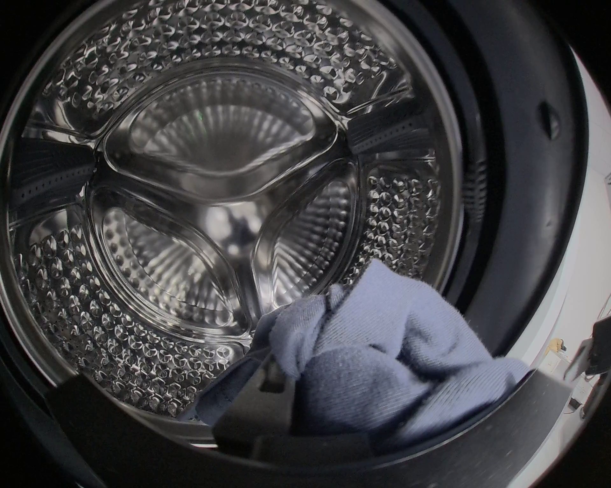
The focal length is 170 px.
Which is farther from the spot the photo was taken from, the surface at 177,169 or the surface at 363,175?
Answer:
surface at 363,175
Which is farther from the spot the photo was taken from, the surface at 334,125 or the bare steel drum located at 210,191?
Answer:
surface at 334,125
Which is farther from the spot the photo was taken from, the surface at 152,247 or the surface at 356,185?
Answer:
surface at 356,185
